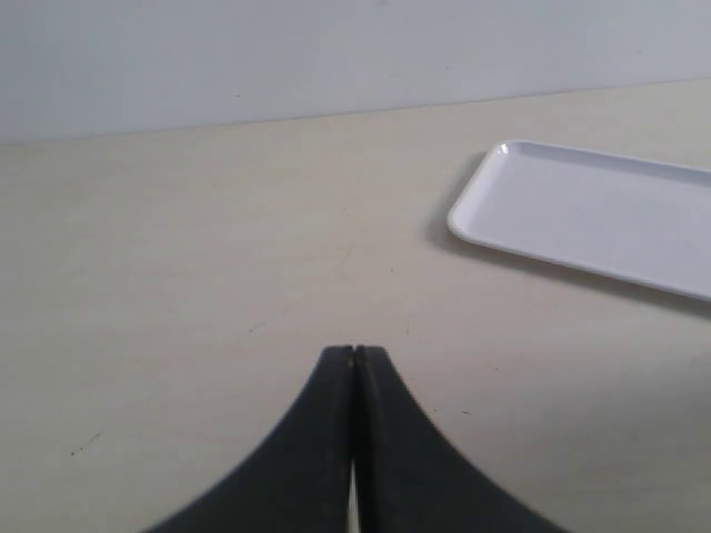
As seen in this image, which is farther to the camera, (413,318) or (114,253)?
(114,253)

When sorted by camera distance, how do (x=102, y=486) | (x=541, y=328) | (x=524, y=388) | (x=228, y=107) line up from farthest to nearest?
(x=228, y=107) → (x=541, y=328) → (x=524, y=388) → (x=102, y=486)

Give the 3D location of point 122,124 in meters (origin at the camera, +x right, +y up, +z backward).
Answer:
(-0.266, 0.135, -0.635)

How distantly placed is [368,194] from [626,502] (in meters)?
0.322

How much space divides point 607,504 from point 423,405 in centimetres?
10.2

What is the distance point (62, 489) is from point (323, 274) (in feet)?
0.692

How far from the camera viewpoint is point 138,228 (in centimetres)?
48.0

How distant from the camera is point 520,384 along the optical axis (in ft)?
1.079

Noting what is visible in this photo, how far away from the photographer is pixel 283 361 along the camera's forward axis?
35.1 centimetres

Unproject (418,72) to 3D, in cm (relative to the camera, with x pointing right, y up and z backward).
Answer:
(7.8, 20.3, -65.9)

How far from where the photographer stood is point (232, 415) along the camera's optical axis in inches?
12.57

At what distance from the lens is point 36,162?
1.943 feet

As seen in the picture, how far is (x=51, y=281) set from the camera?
1.394 ft

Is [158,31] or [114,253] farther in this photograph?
[158,31]

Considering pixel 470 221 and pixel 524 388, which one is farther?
pixel 470 221

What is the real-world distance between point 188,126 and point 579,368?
50.4cm

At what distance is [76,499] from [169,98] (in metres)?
0.456

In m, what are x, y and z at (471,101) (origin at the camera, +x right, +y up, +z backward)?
(0.149, 0.176, -0.690)

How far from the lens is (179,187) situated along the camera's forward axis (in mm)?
538

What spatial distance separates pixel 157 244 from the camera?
0.459 metres

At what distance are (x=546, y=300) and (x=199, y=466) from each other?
249mm

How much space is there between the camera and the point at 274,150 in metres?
0.597

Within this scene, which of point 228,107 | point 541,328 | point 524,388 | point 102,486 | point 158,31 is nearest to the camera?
point 102,486
